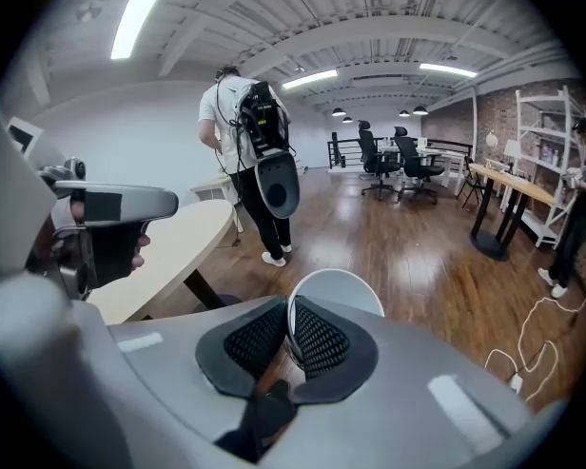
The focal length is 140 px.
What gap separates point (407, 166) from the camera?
1522 mm

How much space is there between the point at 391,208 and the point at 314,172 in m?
3.055

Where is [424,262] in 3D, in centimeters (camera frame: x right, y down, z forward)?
(100.7, 22.2, 85.1)

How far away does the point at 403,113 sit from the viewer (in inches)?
114.71

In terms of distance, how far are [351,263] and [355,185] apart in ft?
6.464

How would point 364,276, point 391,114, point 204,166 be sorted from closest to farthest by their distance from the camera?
1. point 364,276
2. point 204,166
3. point 391,114

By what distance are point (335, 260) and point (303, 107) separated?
535.4cm

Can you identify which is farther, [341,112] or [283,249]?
[341,112]

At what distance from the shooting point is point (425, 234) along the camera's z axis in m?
1.069

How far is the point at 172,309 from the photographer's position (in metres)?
0.961

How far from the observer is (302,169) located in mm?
4140

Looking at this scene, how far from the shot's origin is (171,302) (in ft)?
3.337

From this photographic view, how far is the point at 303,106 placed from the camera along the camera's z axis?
12.693ft

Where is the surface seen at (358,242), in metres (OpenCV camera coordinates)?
(0.593, 0.072, 1.230)

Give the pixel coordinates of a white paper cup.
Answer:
(338, 292)

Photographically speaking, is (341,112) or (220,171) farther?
(341,112)

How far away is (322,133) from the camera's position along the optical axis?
4878 millimetres

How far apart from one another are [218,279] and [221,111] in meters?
1.287
